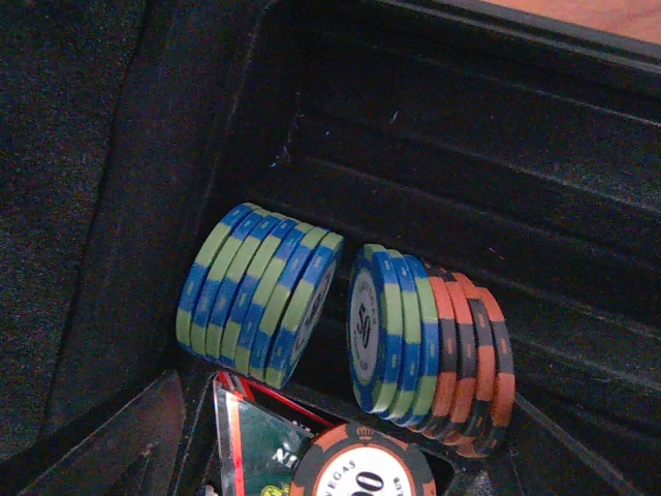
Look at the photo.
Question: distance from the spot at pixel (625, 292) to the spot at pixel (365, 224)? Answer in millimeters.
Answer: 68 mm.

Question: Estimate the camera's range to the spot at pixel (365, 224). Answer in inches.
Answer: 4 in.

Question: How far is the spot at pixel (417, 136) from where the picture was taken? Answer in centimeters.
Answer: 11 cm.

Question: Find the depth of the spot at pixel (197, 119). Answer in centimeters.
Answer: 9 cm.

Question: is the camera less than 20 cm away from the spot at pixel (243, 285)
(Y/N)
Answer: Y.

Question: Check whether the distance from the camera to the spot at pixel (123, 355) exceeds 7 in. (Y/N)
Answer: N.

